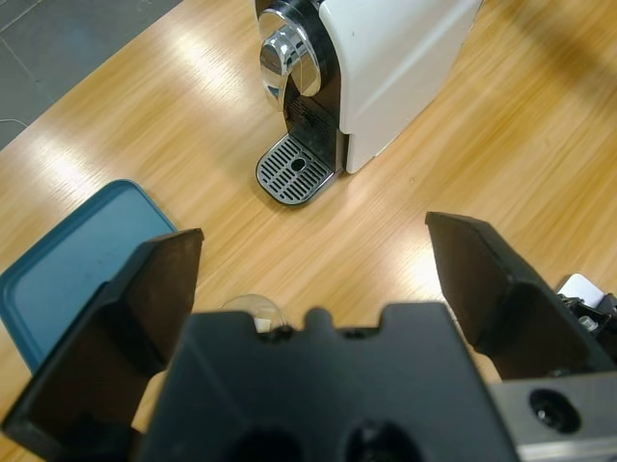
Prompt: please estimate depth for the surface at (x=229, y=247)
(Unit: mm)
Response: 365

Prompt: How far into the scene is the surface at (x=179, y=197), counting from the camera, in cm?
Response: 38.3

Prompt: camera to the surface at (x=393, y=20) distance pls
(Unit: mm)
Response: 204

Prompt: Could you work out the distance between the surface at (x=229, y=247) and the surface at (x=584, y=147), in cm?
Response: 48.3

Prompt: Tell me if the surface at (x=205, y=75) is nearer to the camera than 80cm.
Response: yes

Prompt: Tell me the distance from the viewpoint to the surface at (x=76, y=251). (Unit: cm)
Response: 37.2

